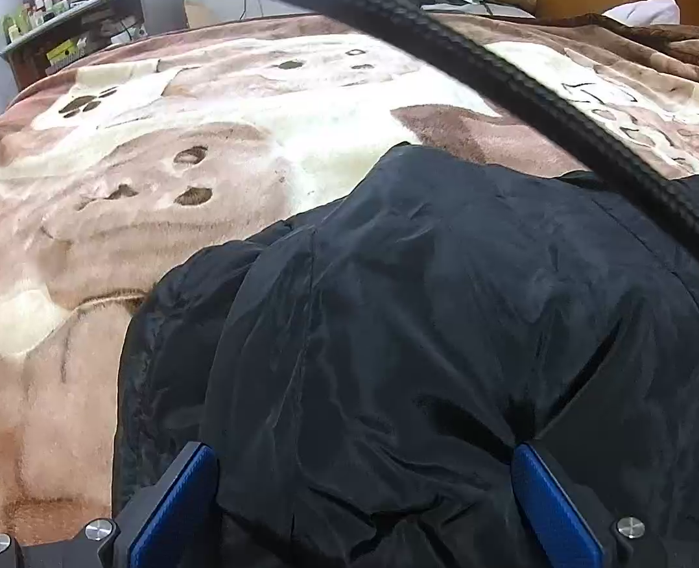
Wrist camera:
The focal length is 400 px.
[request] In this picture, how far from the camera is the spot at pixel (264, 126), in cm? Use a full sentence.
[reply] The spot at pixel (264, 126) is at a depth of 37.4 centimeters.
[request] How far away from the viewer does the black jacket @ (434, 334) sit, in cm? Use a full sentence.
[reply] The distance from the camera to the black jacket @ (434, 334) is 11.0 centimeters.
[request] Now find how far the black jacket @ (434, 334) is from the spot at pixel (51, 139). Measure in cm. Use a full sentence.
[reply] The spot at pixel (51, 139) and the black jacket @ (434, 334) are 60.7 centimeters apart.
